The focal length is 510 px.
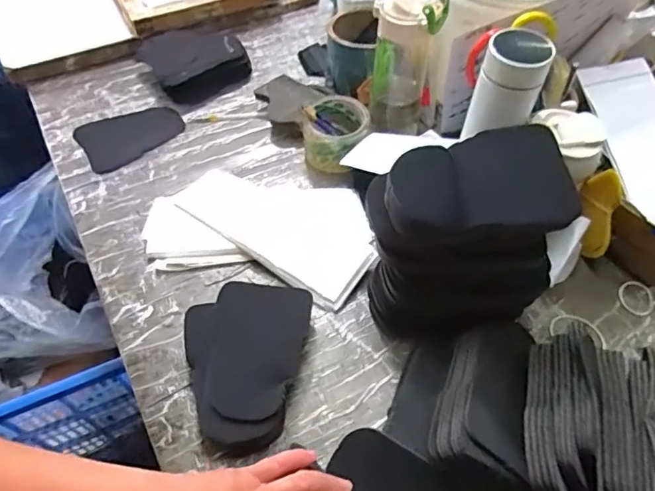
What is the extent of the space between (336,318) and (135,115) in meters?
0.46

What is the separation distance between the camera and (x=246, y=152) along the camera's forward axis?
73.2 centimetres

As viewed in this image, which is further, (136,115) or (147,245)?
(136,115)

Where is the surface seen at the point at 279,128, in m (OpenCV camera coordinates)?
(-0.071, -0.172, 0.751)

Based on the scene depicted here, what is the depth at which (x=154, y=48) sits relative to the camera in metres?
0.86

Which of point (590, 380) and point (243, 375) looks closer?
point (590, 380)

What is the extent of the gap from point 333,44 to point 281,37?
203 mm

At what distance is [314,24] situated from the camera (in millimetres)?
954

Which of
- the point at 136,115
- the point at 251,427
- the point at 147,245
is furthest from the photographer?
the point at 136,115

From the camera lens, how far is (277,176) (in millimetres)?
708

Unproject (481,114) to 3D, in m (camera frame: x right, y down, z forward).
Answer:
(0.167, -0.142, 0.553)

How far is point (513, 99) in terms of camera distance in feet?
1.75

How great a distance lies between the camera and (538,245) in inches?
17.81

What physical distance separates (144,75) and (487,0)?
53.9 cm

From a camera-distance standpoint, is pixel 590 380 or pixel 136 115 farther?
pixel 136 115

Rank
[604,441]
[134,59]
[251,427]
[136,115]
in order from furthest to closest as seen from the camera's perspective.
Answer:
[134,59], [136,115], [251,427], [604,441]

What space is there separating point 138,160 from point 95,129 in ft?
0.34

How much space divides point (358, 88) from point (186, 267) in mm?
377

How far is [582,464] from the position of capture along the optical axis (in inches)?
16.14

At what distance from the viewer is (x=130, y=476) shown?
35.2 centimetres

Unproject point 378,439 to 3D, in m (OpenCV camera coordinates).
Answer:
(0.048, 0.182, 0.478)

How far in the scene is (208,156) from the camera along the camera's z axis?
28.90 inches

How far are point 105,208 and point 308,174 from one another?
274mm
